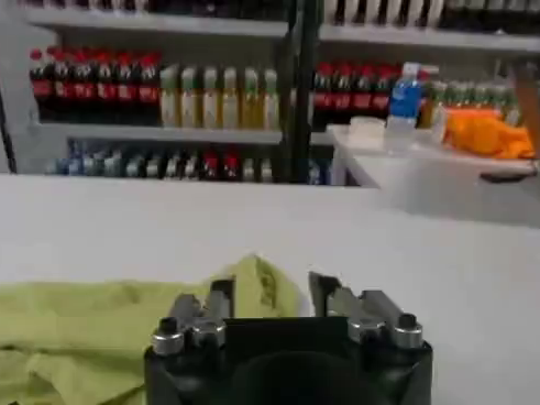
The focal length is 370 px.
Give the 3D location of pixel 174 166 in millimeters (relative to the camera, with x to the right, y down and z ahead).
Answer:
(-358, -133, 1361)

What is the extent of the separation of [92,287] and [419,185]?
0.567 meters

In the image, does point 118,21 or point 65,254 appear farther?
point 118,21

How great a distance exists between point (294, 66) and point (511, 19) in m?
0.814

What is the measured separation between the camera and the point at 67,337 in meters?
0.261

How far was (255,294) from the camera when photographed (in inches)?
12.66

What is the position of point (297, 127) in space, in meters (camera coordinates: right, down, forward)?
(0.091, -0.249, 1.215)

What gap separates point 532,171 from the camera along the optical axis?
2.590 feet

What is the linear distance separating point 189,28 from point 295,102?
1.379ft

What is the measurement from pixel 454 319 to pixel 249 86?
1.100 m

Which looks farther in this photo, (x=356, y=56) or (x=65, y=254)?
(x=356, y=56)

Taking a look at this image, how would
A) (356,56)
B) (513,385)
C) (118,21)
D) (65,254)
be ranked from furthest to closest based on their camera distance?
(356,56) → (118,21) → (65,254) → (513,385)

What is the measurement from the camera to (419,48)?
4.983 feet

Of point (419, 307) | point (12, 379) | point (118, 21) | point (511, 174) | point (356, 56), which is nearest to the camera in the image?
point (12, 379)

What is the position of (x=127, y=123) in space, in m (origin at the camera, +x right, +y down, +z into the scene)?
(-0.497, -0.272, 1.262)

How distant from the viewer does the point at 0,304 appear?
0.994 feet

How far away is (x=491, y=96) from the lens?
1.347 metres

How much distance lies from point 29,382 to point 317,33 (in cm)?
112.1

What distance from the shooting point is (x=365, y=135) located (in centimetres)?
102.0

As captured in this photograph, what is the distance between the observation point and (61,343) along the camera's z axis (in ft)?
0.838

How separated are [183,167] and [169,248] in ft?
3.312

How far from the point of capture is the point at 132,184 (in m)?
0.595

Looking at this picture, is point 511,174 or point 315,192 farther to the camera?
point 511,174
